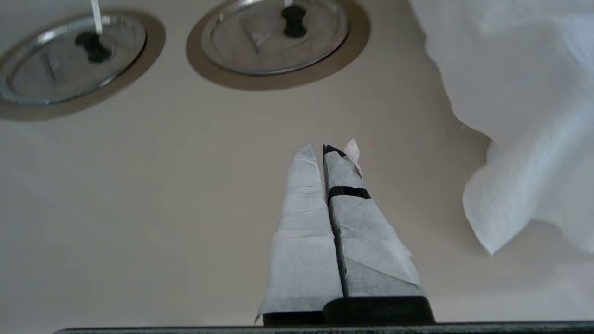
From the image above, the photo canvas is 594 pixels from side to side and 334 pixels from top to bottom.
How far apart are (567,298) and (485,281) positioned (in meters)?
0.061

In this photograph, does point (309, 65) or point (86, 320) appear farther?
point (309, 65)

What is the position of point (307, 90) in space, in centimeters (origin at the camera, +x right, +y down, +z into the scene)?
(1.2, -10.9, 42.0)

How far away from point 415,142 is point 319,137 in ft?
0.371

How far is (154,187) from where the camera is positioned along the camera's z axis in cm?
35.8

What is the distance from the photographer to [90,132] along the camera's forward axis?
1.384ft

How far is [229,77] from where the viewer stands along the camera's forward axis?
453 millimetres

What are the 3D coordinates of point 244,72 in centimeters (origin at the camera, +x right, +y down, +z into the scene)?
(-8.1, -14.5, 45.0)

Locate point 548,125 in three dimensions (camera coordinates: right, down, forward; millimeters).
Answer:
(183, -31, 217)

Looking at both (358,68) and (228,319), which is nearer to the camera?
(228,319)

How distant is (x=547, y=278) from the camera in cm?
25.6

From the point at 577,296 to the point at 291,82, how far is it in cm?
38.1

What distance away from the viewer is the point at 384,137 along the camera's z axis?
359 millimetres

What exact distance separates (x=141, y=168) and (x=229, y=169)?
0.381 ft

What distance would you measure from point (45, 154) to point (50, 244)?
148 millimetres

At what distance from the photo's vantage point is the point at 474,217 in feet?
0.843

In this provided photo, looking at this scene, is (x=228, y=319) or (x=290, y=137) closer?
(x=228, y=319)

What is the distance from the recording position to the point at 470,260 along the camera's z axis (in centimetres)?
27.2

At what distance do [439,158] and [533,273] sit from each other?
0.136 metres

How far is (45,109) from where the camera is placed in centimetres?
46.2

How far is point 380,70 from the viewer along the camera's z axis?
0.425 metres
